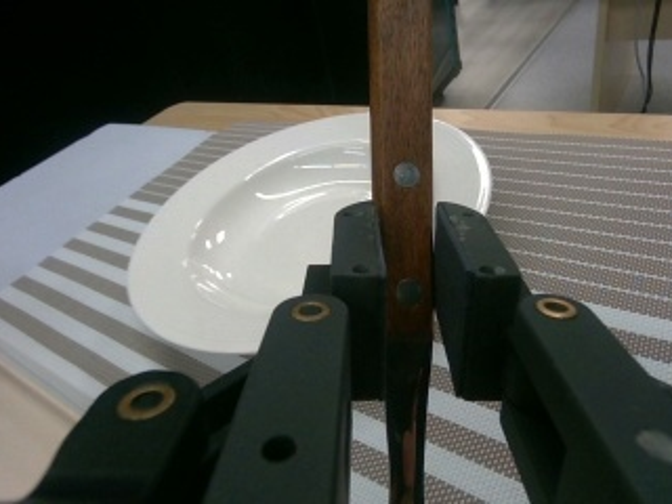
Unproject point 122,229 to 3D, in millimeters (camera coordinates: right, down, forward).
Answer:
(-171, -18, 383)

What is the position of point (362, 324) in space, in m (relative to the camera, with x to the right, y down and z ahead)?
(0.005, 0.012, 0.077)

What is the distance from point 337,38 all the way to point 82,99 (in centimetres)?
74.6

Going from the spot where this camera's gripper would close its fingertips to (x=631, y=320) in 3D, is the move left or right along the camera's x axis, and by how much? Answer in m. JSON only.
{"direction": "right", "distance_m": 0.112}

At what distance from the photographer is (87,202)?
443mm

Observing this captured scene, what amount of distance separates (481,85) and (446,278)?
2.254 meters

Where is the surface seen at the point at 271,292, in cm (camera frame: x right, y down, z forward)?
(-3.6, 2.4, 26.9)

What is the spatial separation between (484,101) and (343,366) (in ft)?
6.931

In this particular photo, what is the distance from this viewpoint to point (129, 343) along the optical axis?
276mm

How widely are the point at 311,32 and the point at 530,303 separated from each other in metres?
1.409

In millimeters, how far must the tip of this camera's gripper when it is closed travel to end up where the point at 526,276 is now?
140

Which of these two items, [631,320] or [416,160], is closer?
[416,160]

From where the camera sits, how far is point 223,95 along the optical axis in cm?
121.7

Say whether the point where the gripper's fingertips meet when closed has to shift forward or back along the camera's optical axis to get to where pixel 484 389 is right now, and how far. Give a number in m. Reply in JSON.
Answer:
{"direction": "back", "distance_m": 0.029}

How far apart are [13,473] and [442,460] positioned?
19.9 centimetres

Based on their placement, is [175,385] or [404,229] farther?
[404,229]

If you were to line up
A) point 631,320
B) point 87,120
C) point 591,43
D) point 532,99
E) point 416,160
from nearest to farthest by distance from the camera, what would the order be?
point 416,160 < point 631,320 < point 87,120 < point 532,99 < point 591,43

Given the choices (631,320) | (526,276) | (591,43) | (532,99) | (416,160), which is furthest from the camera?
(591,43)

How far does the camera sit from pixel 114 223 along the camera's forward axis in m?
0.395

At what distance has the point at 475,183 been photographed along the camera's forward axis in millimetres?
237

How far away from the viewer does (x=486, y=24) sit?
2.739 m

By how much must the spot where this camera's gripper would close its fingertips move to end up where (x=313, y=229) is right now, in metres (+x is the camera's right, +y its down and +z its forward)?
(-0.032, -0.021, 0.189)

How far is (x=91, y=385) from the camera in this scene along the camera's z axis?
0.258 meters

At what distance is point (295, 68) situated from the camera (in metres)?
1.338

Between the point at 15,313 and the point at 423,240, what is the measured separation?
1.119ft

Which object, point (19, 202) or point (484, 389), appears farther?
point (19, 202)

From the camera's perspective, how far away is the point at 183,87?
3.677 feet
